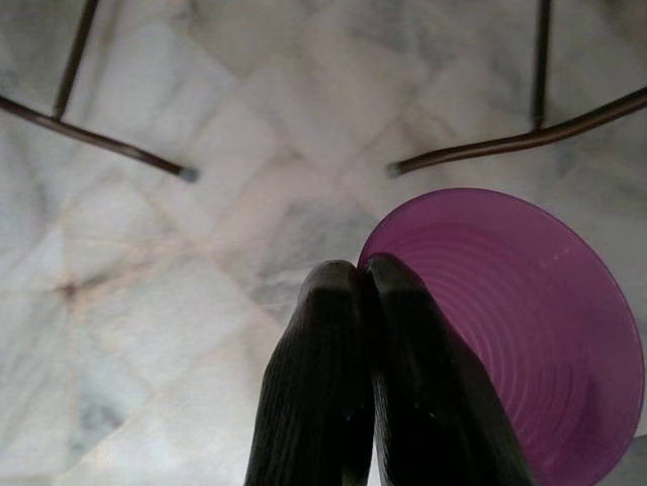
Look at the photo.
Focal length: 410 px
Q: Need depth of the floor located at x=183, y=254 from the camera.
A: 0.754 m
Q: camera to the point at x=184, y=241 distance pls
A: 0.761 m
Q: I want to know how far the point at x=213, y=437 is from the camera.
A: 0.676 m
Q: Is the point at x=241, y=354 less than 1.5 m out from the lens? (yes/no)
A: yes
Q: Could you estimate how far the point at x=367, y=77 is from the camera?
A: 0.821 m
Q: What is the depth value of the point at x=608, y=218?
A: 0.761 m
